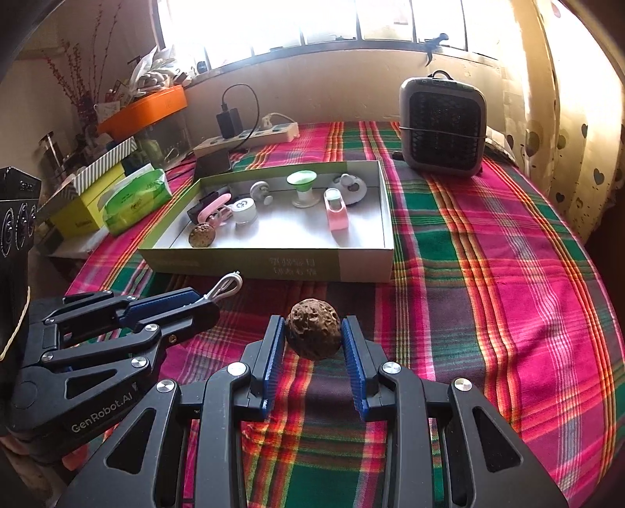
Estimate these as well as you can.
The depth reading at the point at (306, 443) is 0.108 m.
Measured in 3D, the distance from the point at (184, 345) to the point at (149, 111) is 0.578 m.
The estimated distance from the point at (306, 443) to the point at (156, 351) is 0.094 m.
